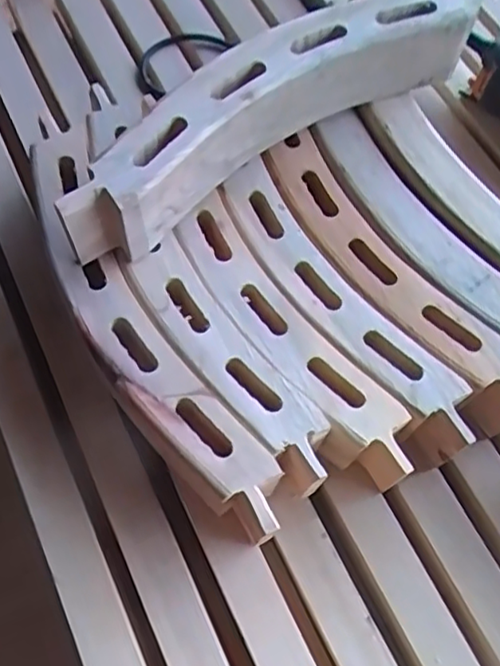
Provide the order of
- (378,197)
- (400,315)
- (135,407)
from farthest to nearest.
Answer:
(378,197)
(400,315)
(135,407)

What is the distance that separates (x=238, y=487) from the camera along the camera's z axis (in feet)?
1.20

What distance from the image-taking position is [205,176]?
425mm

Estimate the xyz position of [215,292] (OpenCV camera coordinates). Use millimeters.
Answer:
(-23, -27, 430)

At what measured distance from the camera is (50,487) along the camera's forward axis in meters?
0.44

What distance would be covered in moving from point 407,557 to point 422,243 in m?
0.22

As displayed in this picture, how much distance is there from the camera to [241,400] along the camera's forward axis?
389mm

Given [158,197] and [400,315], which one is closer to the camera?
[158,197]

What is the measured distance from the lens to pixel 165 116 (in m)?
0.39

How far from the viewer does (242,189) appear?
46.4 centimetres

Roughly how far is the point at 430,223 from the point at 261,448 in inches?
8.37

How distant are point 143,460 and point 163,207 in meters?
0.17

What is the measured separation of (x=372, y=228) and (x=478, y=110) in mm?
197

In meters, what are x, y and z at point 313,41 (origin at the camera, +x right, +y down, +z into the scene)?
(0.043, -0.198, 0.434)

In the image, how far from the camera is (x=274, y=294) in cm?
43.7

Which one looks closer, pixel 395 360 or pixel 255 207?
pixel 395 360

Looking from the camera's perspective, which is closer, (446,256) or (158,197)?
(158,197)

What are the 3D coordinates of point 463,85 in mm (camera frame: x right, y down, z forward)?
(189, -219, 565)

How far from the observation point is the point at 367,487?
1.459 ft

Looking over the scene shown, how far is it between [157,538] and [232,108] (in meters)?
0.28

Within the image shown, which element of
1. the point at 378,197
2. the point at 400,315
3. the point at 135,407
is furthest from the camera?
the point at 378,197

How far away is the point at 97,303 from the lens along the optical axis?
16.35 inches

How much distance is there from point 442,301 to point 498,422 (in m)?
0.09
